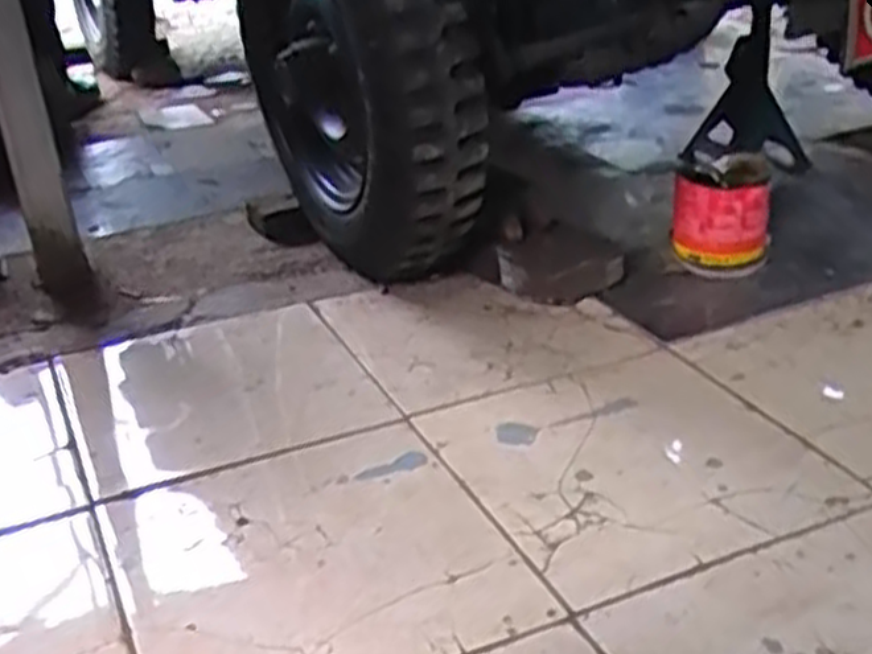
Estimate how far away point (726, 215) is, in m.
1.587
